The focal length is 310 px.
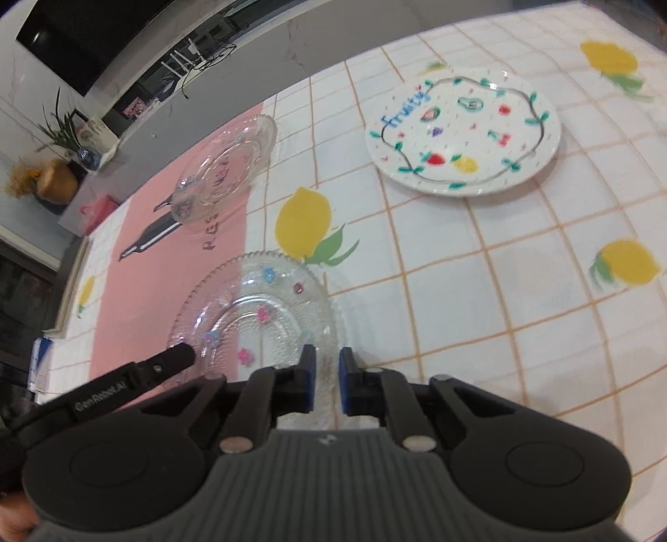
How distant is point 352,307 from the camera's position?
0.18 meters

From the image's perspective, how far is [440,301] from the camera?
159mm

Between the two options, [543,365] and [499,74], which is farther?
[499,74]

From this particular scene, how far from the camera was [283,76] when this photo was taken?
115.8 centimetres

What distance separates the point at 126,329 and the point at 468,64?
1.485 feet

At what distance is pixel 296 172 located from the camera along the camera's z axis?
258mm

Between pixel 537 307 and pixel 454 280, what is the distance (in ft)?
0.16

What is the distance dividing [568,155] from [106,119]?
217.3 centimetres

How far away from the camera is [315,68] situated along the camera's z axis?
1.13 meters

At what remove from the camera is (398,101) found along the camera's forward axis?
226mm

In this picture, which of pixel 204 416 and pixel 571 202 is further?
pixel 571 202

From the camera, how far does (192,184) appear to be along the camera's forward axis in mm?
346

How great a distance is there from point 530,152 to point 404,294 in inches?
4.85

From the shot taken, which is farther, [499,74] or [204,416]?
[499,74]

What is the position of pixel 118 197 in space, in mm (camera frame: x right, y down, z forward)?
(-1366, -540, 1647)

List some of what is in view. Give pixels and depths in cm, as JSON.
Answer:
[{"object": "white fruit-painted plate", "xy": [463, 129], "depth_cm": 18.8}, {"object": "bench", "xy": [500, 292], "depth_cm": 14.5}]

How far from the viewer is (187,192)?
1.128 ft

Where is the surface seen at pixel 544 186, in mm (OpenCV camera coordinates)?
(132, -58, 152)
